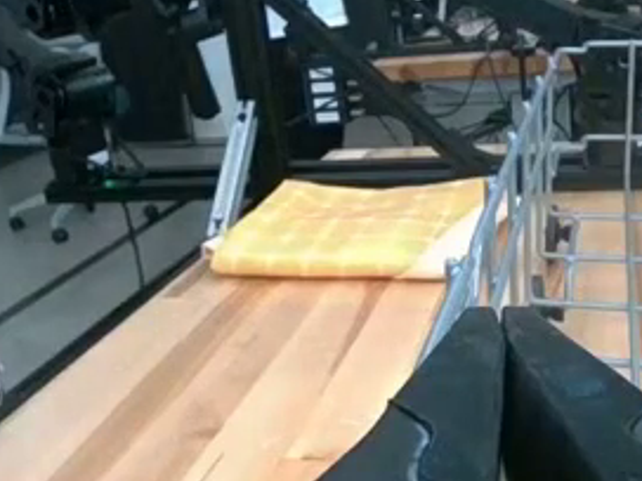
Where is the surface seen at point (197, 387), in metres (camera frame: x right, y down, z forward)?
(-0.072, 0.089, 0.490)

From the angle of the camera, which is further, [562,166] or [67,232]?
[67,232]

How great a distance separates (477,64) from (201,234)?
147.4 centimetres

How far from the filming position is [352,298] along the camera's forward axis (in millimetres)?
574

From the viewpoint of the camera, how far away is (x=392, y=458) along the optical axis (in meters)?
0.066

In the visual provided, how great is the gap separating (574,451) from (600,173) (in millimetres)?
699

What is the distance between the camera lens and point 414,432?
7.0 cm

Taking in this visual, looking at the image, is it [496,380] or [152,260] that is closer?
[496,380]

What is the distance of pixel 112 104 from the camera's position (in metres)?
0.868

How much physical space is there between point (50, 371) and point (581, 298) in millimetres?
356

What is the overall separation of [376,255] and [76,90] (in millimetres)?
421

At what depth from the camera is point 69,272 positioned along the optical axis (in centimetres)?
320.4

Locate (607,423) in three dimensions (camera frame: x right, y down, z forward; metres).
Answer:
(0.027, 0.017, 0.069)

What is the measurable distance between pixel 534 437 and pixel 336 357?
1.383ft

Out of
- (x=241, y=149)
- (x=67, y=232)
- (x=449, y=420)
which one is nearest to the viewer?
(x=449, y=420)

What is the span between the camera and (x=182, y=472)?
16.20 inches

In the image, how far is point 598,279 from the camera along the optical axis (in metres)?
0.532

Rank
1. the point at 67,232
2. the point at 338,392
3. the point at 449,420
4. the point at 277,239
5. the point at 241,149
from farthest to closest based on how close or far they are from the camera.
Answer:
the point at 67,232, the point at 241,149, the point at 277,239, the point at 338,392, the point at 449,420

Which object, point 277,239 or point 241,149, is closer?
point 277,239

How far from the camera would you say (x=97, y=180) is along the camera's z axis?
3.021 ft

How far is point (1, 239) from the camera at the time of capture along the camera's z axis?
12.356 feet

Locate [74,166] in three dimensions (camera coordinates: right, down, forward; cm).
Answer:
(-27.0, -8.5, 91.7)

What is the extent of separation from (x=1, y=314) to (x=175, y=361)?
2578 millimetres
